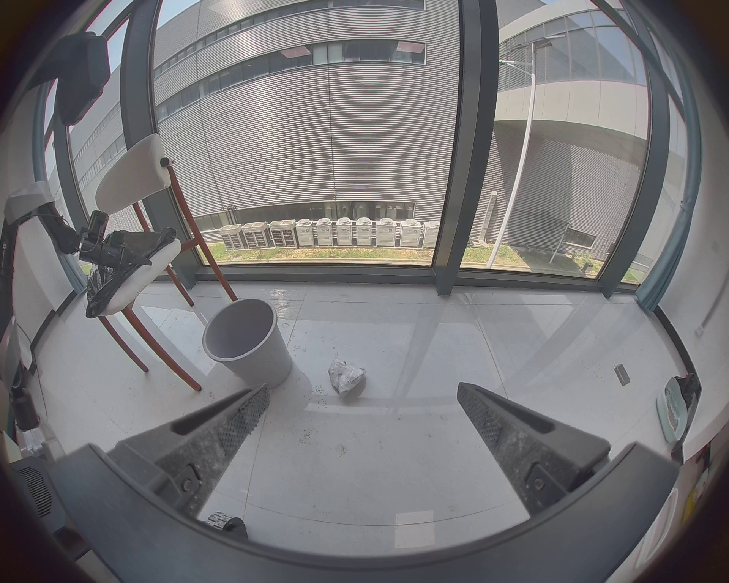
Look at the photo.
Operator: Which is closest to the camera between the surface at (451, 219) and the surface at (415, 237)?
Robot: the surface at (451, 219)
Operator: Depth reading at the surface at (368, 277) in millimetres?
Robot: 967 mm
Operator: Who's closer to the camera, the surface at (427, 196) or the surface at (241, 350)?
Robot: the surface at (241, 350)
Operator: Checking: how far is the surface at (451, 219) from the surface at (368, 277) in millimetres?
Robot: 464 mm
